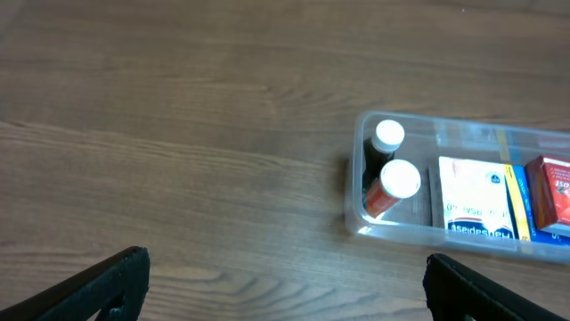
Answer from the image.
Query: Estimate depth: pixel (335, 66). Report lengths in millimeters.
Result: 485 mm
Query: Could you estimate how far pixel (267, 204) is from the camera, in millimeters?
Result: 381 mm
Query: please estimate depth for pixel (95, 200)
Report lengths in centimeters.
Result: 37.7 cm
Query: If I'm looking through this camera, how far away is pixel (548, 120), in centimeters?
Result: 45.1 cm
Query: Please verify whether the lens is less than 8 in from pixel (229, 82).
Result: no
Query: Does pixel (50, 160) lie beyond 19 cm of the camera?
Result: yes
